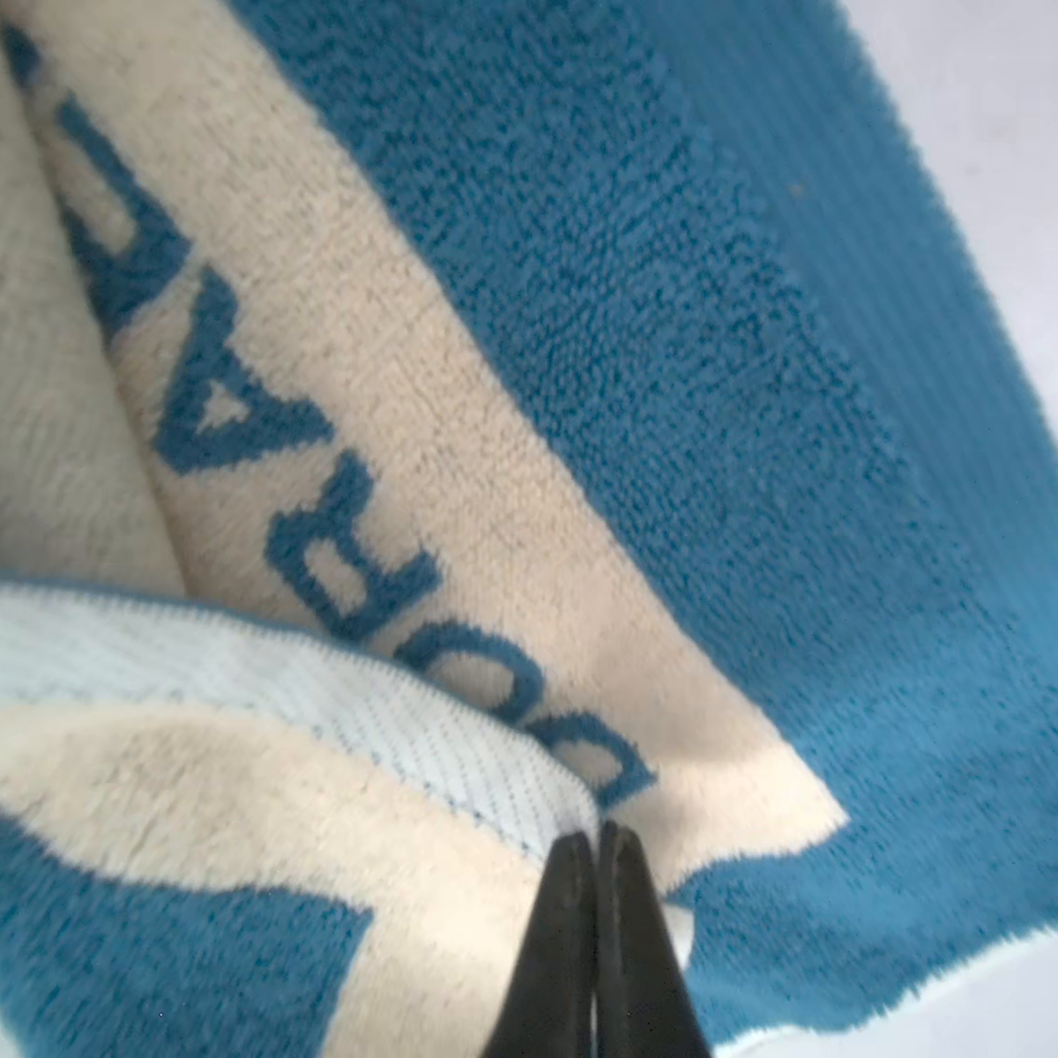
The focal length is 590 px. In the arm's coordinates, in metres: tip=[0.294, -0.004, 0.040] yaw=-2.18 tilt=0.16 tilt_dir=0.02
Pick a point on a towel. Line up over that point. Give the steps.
Towel: pixel (418, 460)
Where the gripper would land: (613, 799)
Gap right in the picture ≈ -0.029 m
Gap up in the picture ≈ 0.059 m
Picture right, in the arm's axes = (cos(yaw), sin(yaw)) = (cos(-2.18), sin(-2.18)) = (-0.572, -0.820)
Picture up, in the arm's axes = (-sin(yaw), cos(yaw)) = (0.820, -0.572)
Move = gap right × picture right + gap up × picture up = -0.029 × (-0.572, -0.820) + 0.059 × (0.820, -0.572) = (0.065, -0.010) m
Goal = tip + move = (0.294, -0.004) + (0.065, -0.010) = (0.359, -0.014) m
Distance to move = √(0.065² + (-0.010)²) = 0.066 m
Lined up before moving (within 0.02 m)? 0.066 ≥ 0.02, so no
